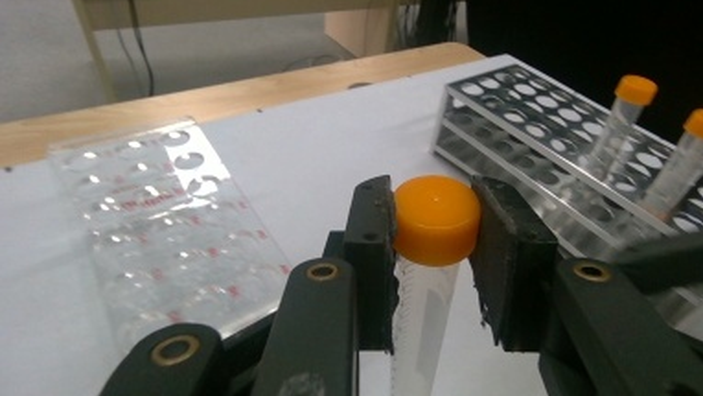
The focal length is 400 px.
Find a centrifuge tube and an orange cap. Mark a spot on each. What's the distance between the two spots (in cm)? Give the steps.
Centrifuge tube: at (635, 91), depth ≈ 25.4 cm
Orange cap: at (437, 203), depth ≈ 9.1 cm
Gap across the image ≈ 16.4 cm
Depth gap = 25.4 − 9.1 = 16.3 cm
Distance = √(gap across the image² + depth gap²) = √(16.4² + 16.3²) = 23.1 cm
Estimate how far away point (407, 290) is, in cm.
9.8
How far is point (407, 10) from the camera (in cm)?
171.6
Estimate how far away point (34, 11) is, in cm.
203.3
